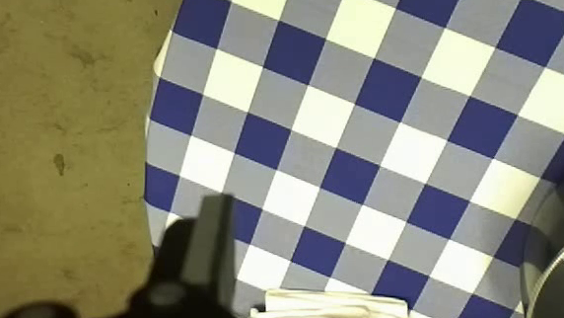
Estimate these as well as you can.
Distance from camera to the pot at x=544, y=208: does it exceed 0.8 m? True or false?
Answer: false
Looking at this photo, what's the depth of pixel x=464, y=317?
Answer: Measured from the camera, pixel x=464, y=317 is 0.674 m away.
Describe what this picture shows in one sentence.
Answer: A dark gripper hovers over a blue, grey and white checked cloth on a brownish surface, with a folded whitish item at the bottom edge and part of a rounded metallic object at the right.
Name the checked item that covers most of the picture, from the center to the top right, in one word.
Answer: Tablecloth
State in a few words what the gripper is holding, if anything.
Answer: Nothing
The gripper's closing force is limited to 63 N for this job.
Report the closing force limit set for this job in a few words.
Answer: 63 N
How far are pixel x=226, y=296 and the pot at x=544, y=208 from each other?
Answer: Going straight from pixel x=226, y=296 to the pot at x=544, y=208 covers 0.494 m.
